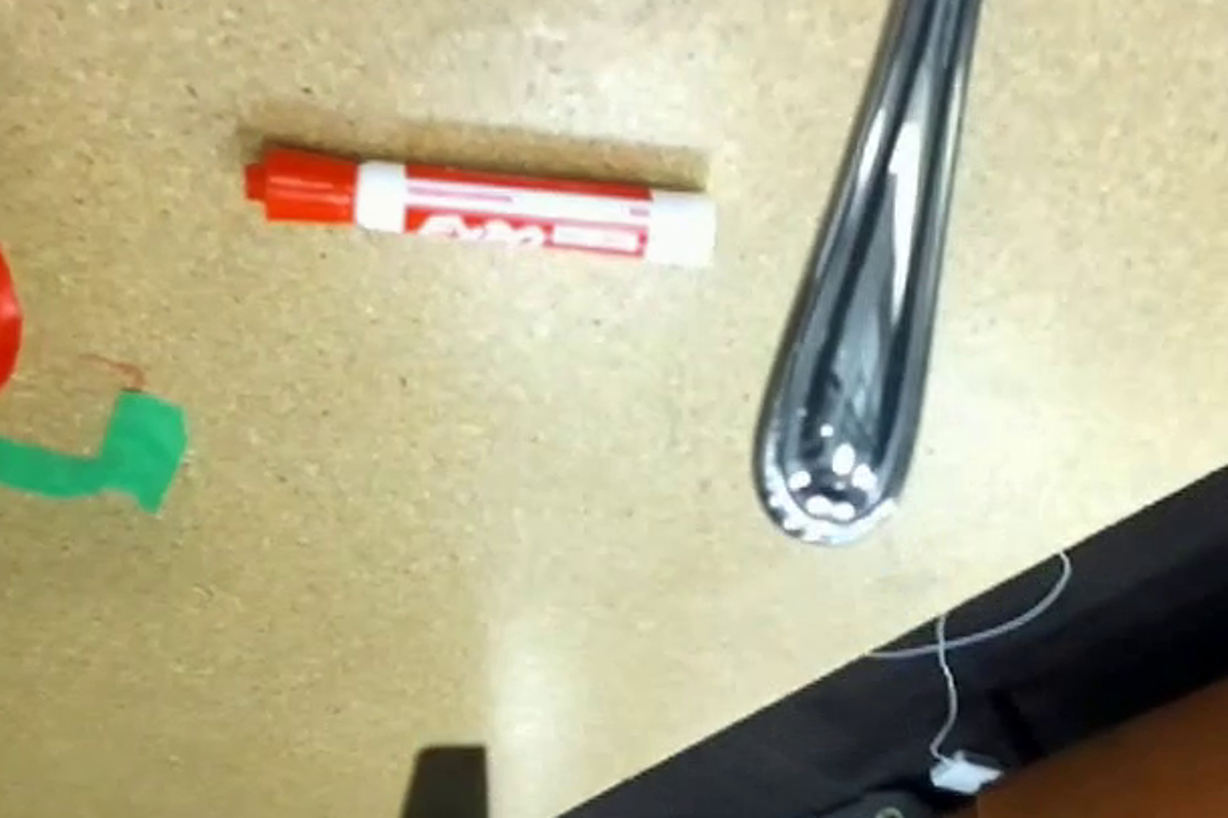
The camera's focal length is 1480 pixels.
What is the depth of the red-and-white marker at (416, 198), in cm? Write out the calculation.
Actual span ≈ 12.6 cm
Edge pixels: (247, 180), (714, 232)
Span in pixels = √((714 − 247)² + (232 − 180)²) = 470 px
Distance from the camera = focal length × actual span / span in pixels = 1480 × 12.6 / 470 = 39.7 cm
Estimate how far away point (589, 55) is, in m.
0.368
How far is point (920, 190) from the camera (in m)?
0.196
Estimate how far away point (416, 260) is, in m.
0.433
